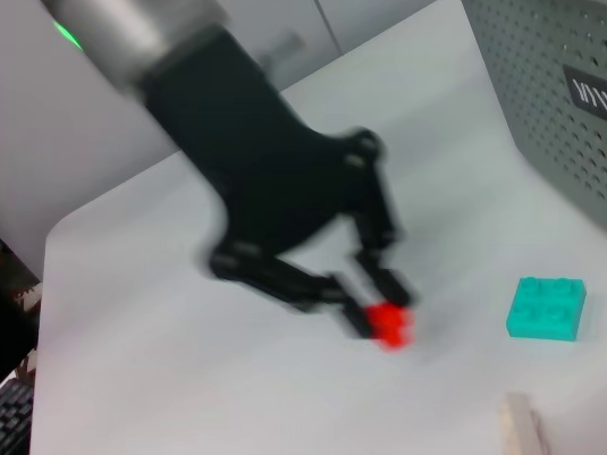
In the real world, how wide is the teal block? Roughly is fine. roughly 3 centimetres
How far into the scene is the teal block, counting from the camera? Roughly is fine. Roughly 33 centimetres from the viewpoint.
